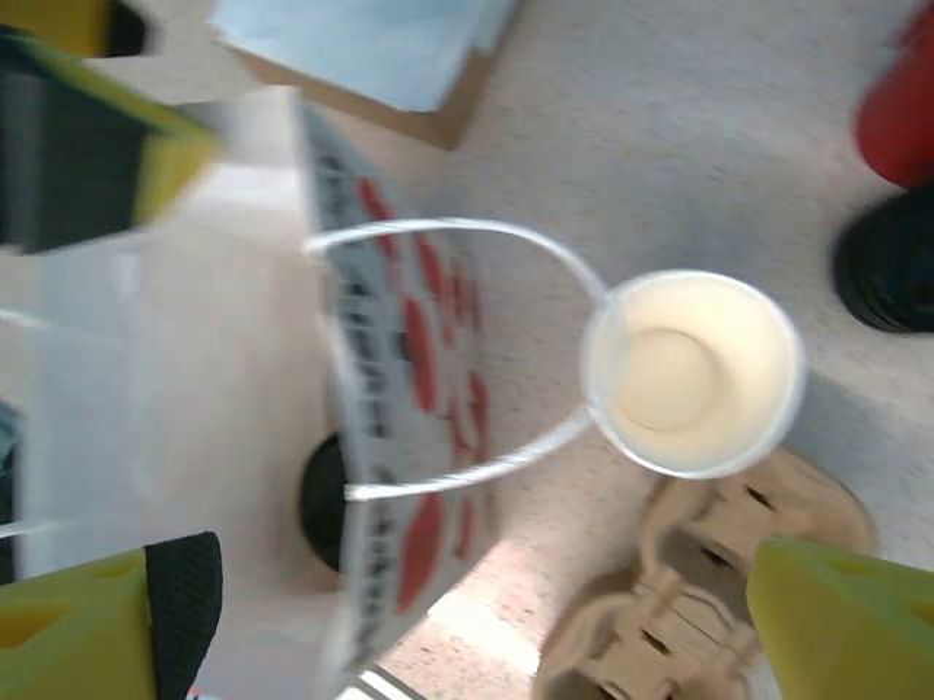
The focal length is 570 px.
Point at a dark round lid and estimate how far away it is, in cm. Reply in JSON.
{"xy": [323, 503], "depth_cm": 32.4}
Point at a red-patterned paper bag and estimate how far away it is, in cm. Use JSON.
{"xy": [418, 365], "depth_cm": 25.2}
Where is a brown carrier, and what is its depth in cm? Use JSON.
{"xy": [731, 585], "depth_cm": 32.7}
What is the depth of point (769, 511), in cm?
33.8
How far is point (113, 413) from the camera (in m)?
0.25
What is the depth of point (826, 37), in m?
0.40
